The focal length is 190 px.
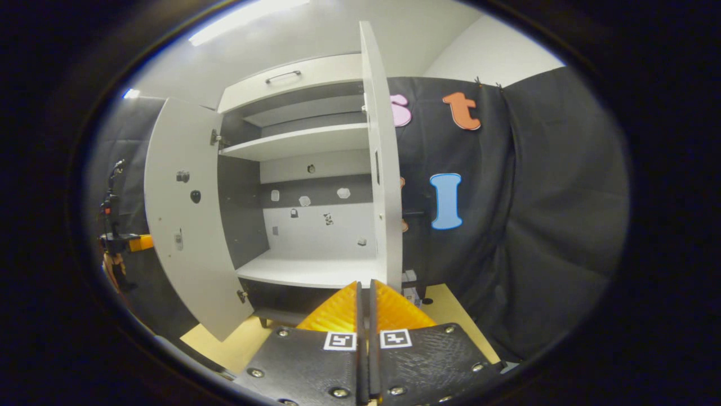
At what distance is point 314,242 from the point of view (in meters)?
0.788

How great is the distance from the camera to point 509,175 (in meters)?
0.770

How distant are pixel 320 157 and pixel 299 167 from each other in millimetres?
108

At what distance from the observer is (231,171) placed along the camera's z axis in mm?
528

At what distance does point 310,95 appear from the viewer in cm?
45.6

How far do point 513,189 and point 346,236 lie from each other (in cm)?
98.7

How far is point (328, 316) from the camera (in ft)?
0.298

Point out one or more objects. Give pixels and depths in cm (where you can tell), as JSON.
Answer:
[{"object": "floor", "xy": [236, 338]}, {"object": "white shoe cabinet", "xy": [304, 141], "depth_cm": 49.9}, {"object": "drawer", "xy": [287, 75]}]

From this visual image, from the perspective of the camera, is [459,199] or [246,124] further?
[459,199]

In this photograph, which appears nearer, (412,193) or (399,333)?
(399,333)

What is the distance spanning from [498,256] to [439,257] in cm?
42.4

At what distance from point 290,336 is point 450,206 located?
0.953 m

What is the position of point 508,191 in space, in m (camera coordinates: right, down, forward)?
(0.846, -0.105, 0.783)

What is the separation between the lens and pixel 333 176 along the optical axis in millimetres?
738

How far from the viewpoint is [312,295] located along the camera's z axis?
26.30 inches

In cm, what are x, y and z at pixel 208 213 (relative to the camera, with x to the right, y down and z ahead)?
(-46.3, 2.2, 39.9)

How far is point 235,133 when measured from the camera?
1.686 feet

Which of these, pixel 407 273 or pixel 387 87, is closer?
pixel 387 87
